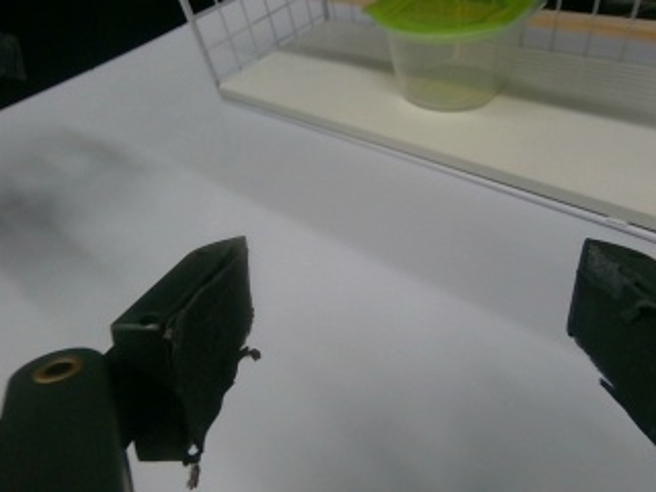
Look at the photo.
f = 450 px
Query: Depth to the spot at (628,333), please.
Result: ~7.3 cm
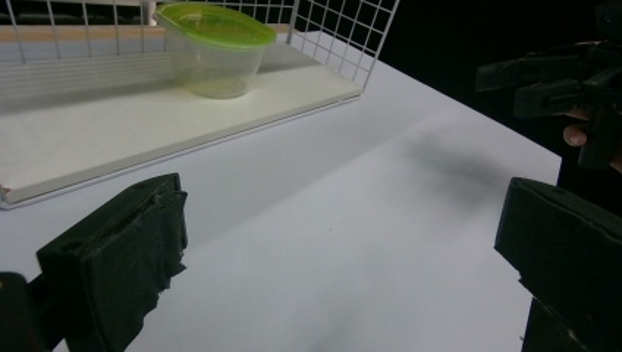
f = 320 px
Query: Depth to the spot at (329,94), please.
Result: ~40.1 cm
